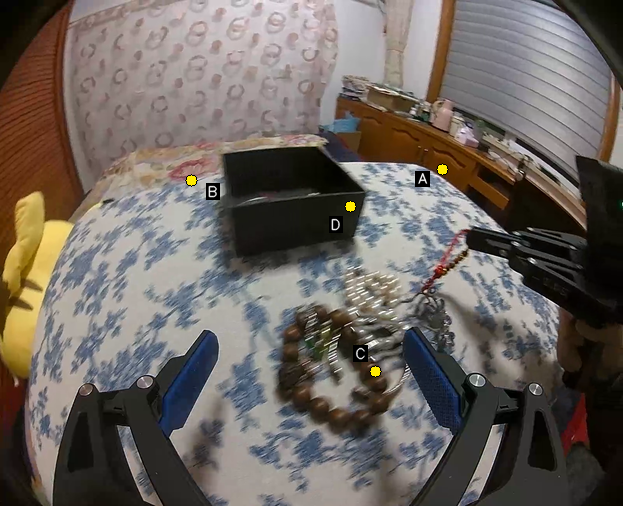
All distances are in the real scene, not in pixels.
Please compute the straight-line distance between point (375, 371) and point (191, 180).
Looks like 34.1 centimeters.
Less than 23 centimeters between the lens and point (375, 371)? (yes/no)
yes
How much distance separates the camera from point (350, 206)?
The depth is 22.0 centimeters.
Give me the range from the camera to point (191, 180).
It's 31.2 centimeters away.
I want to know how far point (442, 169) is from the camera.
Estimated at 123.4 centimeters.
